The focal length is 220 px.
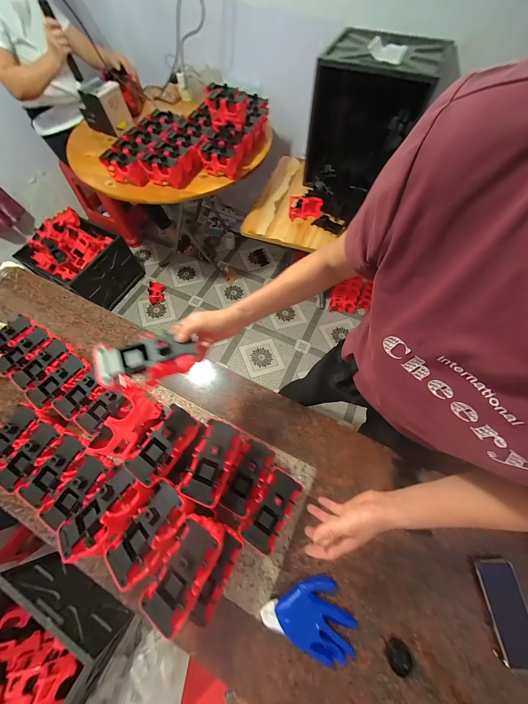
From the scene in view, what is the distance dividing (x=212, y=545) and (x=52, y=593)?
914mm

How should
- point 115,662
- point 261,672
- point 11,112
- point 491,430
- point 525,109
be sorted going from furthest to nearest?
point 11,112 → point 115,662 → point 261,672 → point 491,430 → point 525,109

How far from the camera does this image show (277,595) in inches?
19.59

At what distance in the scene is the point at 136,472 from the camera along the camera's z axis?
1.440 ft

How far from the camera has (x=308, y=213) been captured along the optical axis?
3.577 feet

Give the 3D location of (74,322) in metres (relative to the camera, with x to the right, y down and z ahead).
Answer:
(-0.659, -0.104, 0.775)

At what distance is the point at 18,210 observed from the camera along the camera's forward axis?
1.332 metres

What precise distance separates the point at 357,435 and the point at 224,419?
0.372 meters

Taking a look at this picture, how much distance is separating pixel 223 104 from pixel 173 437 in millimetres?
1190

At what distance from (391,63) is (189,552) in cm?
167.7

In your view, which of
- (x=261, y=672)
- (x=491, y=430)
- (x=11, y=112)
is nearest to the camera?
(x=491, y=430)

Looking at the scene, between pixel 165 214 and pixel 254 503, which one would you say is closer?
pixel 254 503

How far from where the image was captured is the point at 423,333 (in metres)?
0.214

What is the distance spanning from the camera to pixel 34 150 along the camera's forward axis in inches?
52.64

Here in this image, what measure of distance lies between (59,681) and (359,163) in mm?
2205

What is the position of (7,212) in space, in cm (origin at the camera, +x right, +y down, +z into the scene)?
(-148.2, -80.6, 128.8)

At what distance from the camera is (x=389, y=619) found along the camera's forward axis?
483mm

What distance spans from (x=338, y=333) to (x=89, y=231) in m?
1.705

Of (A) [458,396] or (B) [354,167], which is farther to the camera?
(B) [354,167]

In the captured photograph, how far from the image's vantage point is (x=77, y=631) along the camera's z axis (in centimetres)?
72.5

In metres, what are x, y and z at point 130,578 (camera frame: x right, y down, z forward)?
(-0.229, 0.388, 0.383)

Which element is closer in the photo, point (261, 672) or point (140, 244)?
point (261, 672)

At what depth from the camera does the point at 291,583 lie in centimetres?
50.0
